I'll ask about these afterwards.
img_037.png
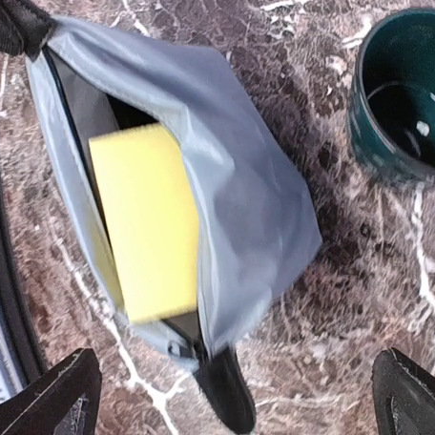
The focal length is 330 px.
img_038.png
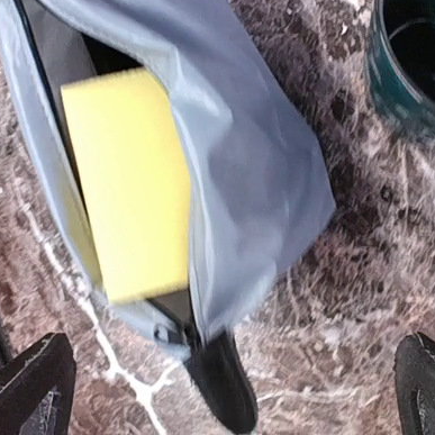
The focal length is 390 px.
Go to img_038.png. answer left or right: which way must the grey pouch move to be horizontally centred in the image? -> right
